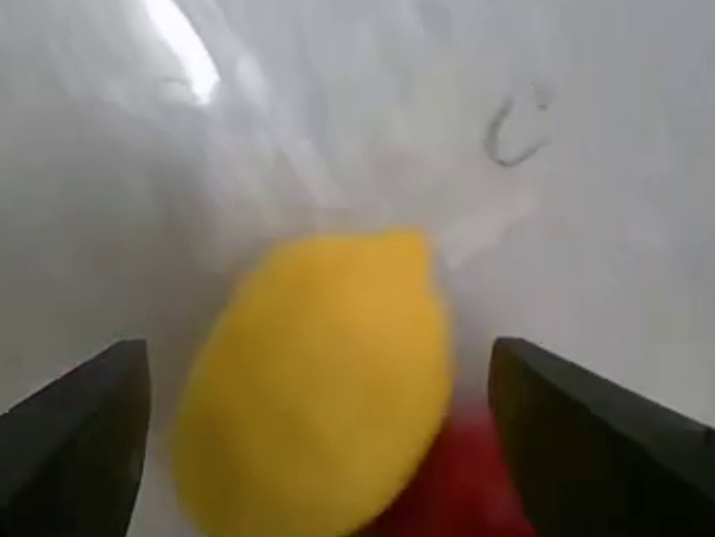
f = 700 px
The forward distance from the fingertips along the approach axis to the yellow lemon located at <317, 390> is 0.5 centimeters.
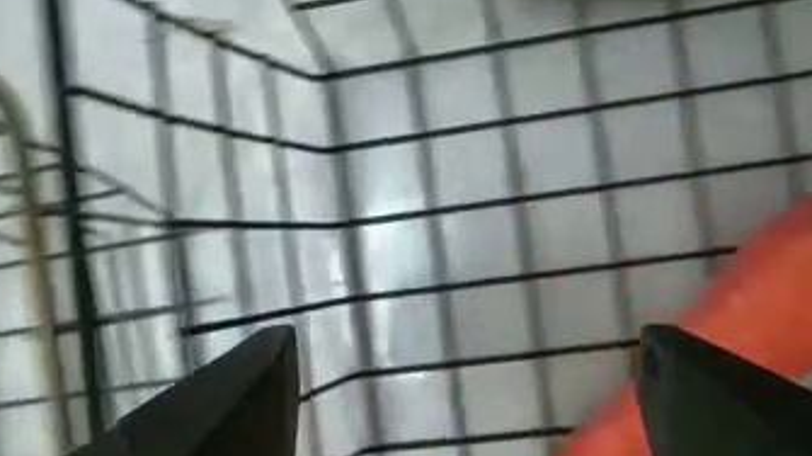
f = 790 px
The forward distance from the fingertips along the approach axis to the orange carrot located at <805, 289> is 8.9 centimeters.
